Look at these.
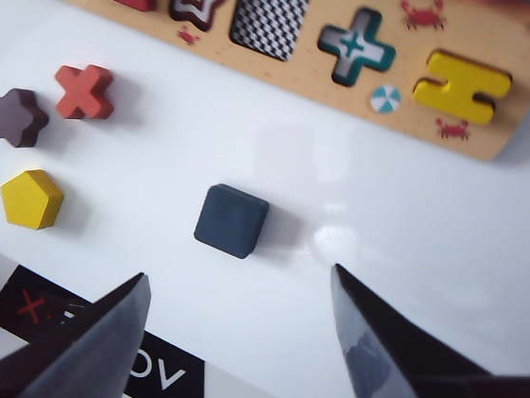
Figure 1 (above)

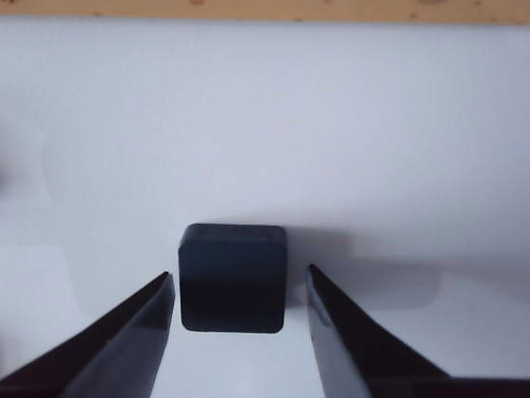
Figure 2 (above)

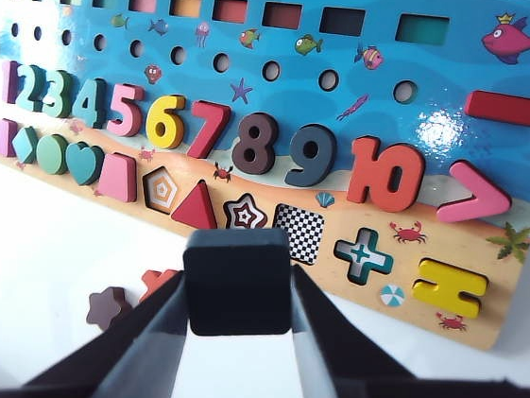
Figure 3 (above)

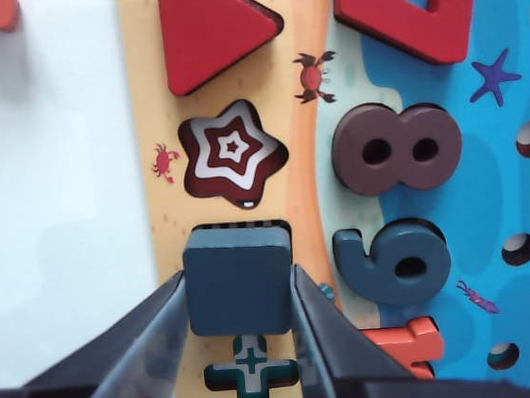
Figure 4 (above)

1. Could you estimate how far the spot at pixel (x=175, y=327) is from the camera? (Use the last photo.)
Approx. 10.1cm.
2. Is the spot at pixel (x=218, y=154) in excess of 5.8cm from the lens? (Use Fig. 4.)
Yes.
